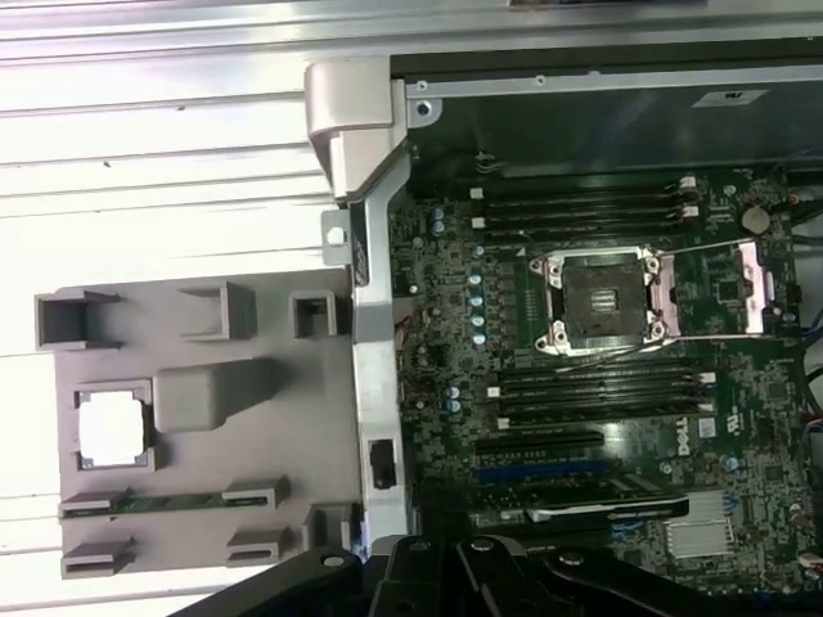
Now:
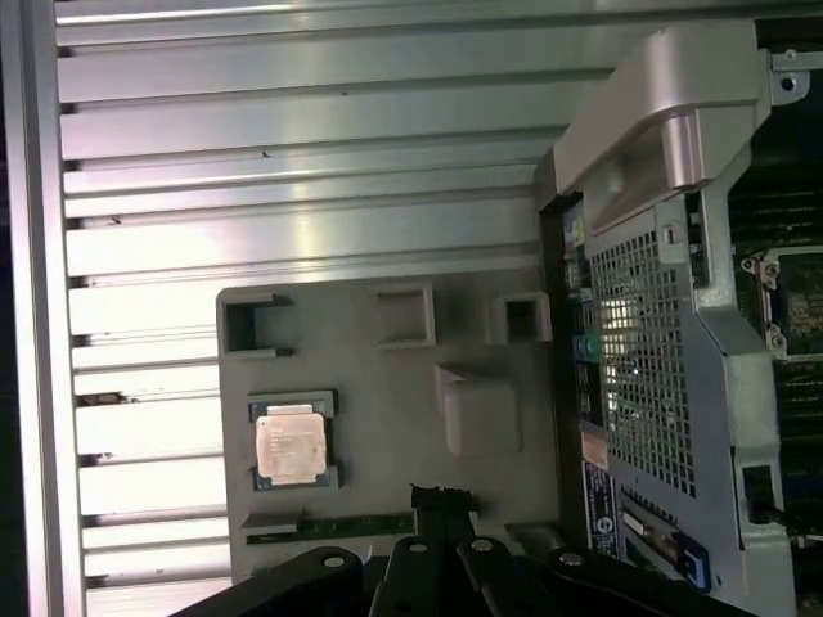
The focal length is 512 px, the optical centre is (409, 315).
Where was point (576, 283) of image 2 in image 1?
hidden
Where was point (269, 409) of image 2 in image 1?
[92, 396]
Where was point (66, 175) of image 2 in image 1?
out of view
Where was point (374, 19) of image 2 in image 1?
[203, 41]
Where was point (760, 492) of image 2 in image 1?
[384, 461]
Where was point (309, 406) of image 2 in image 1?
[129, 394]
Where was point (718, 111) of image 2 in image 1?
[360, 133]
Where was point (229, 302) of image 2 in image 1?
[46, 299]
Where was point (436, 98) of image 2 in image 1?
[257, 113]
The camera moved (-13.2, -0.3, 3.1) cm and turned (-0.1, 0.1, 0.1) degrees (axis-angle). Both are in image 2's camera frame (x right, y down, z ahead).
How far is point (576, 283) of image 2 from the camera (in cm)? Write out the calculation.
Match in image 1: hidden, so can't triangulate
Depth by eye ≈ 31.2 cm
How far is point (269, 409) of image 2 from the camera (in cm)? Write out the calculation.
Match in image 1: (92, 396)
Lens distortion: small
With the camera's turn undone = (92, 396) rotated by (0.1, -0.1, -0.1) degrees = (91, 396)
Disparity in x = 91 − 269 = -178 px
Pixels from centre = 91 − 409 = -318 px
Depth = (focal length × move right − pixels from centre × move ahead) ÷ disparity = (512 × (-13.2) − (-318) × 3.1) ÷ (-178) = (-6758.4 − (-985.8)) ÷ (-178) = -5772.6 ÷ (-178) = 32.4 cm
